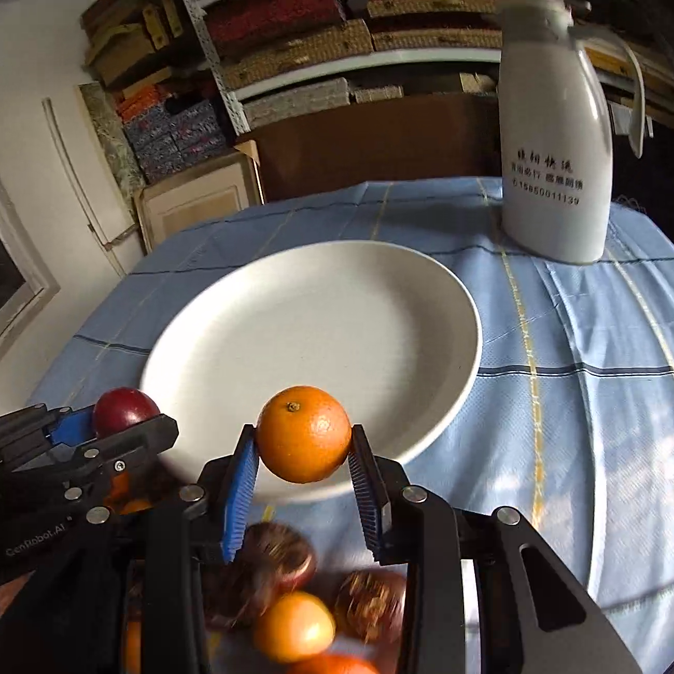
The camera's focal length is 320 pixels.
the small orange @ (303, 429)_width = 3.3 cm
the small orange @ (303, 429) camera range = 10.4 cm
distance the white thermos jug @ (545, 171) to the white oval plate @ (375, 324) = 23.6 cm
